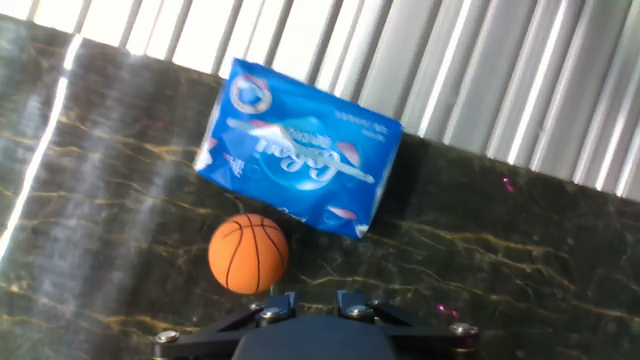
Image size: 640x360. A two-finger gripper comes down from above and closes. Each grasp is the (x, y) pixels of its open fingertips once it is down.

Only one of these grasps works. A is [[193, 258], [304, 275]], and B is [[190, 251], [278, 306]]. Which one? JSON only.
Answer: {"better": "A", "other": "slips"}

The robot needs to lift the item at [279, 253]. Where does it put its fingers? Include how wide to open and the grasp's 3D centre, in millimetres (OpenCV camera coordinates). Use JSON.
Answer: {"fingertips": [[211, 216], [291, 286]], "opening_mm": 83, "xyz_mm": [-56, 59, 352]}

